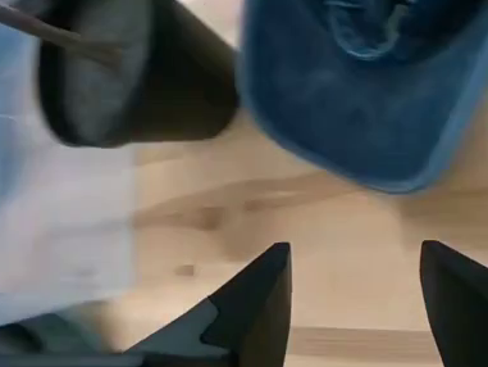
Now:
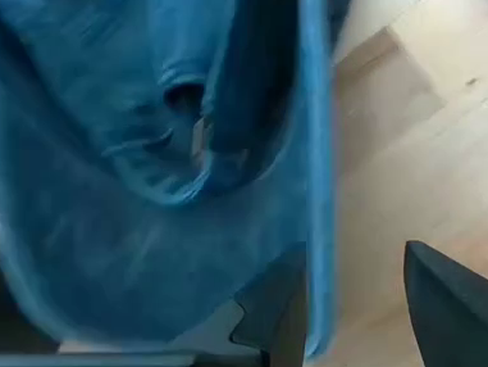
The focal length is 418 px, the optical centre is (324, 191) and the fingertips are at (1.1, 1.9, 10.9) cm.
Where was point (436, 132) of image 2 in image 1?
out of view
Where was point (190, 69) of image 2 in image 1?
out of view
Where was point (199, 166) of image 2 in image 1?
[386, 38]
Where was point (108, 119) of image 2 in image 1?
out of view
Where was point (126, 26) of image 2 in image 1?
out of view
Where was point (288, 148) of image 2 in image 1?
[457, 50]
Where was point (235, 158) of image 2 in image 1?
[411, 42]
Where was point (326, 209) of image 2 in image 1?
[471, 101]
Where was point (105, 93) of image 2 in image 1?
out of view
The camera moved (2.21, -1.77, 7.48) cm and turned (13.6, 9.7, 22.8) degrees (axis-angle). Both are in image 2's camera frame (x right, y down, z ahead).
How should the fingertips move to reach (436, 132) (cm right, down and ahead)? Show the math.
Match in image 1: out of view, so can't triangulate
Depth by eye ~ 16.7 cm
Right of the camera = (x - centre x) * depth / focal length = (436 - 324) * 16.7 / 418 = 4.5 cm
Down from the camera = (y - centre y) * depth / focal length = (132 - 191) * 16.7 / 418 = -2.4 cm
Offset = (right, down, depth) - fingertips = (4.5, -2.4, 16.7) - (1.1, 1.9, 10.9) = (3.4, -4.3, 5.8) cm
Between the fingers? no
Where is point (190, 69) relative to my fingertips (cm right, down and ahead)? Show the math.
Match in image 1: out of view, so can't triangulate
Depth by eye ~ 18.7 cm
Right of the camera = (x - centre x) * depth / focal length = (190 - 324) * 18.7 / 418 = -6.0 cm
Down from the camera = (y - centre y) * depth / focal length = (69 - 191) * 18.7 / 418 = -5.5 cm
Offset = (right, down, depth) - fingertips = (-6.0, -5.5, 18.7) - (1.1, 1.9, 10.9) = (-7.1, -7.4, 7.8) cm
Between the fingers? no
